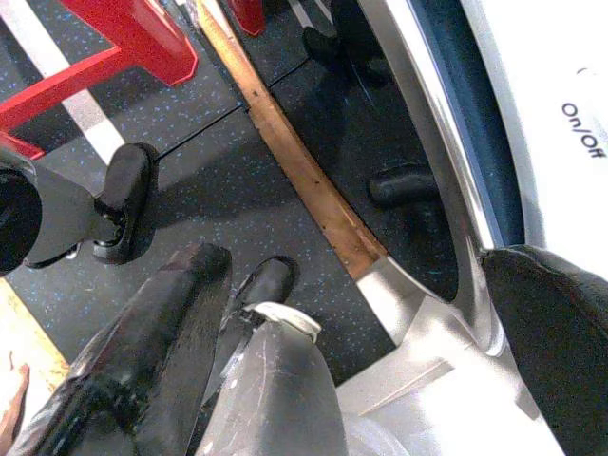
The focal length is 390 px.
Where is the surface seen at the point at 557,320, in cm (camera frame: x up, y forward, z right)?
(-1.8, 7.2, 4.7)

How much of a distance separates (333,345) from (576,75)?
0.60 m

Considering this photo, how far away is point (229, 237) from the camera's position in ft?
2.07

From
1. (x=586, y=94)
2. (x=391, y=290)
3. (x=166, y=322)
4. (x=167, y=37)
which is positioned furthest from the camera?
(x=391, y=290)

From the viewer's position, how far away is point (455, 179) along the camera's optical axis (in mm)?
139

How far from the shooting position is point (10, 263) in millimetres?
280

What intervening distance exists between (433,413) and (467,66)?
0.27 meters

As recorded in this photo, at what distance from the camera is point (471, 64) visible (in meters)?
0.13

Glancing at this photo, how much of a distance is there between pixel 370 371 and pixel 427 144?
1.874 ft

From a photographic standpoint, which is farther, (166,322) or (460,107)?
(460,107)

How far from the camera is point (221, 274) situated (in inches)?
3.44

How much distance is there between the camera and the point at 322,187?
2.181 ft

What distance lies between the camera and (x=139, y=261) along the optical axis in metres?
0.63

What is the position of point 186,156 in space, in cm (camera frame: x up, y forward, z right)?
(10.8, 61.7, -19.0)

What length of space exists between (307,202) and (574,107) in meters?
0.56

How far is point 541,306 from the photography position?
77 mm

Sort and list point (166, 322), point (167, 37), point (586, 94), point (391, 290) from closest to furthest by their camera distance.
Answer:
point (166, 322) → point (586, 94) → point (167, 37) → point (391, 290)

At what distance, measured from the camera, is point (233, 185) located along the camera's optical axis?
0.62 meters

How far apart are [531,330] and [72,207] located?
0.44 meters

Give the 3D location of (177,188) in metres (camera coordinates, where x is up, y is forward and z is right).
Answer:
(0.056, 0.622, -0.206)

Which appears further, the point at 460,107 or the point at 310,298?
the point at 310,298

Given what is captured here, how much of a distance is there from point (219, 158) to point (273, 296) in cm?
23.7

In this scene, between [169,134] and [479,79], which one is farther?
[169,134]
